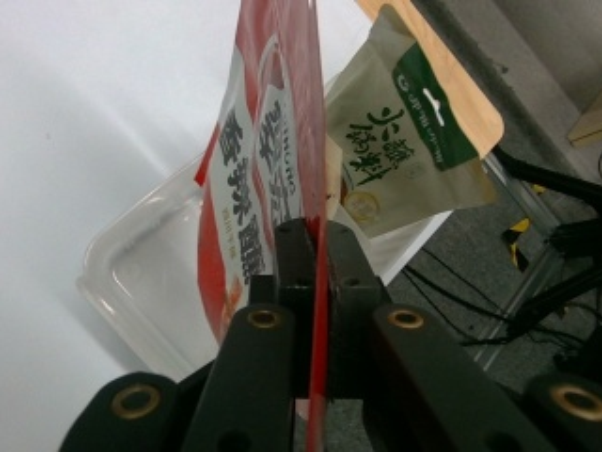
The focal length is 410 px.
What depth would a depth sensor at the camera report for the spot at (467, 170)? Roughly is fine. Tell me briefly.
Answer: 239 millimeters or so.
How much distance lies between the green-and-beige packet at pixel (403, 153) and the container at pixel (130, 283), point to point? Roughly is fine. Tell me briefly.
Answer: Close to 221 millimeters.
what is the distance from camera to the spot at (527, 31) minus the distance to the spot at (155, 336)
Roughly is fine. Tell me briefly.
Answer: Close to 1175 millimeters.
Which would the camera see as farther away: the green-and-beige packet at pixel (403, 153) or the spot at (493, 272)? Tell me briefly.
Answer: The spot at (493, 272) is further.
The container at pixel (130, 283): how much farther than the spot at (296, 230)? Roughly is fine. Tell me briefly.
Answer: Something like 190 millimeters.
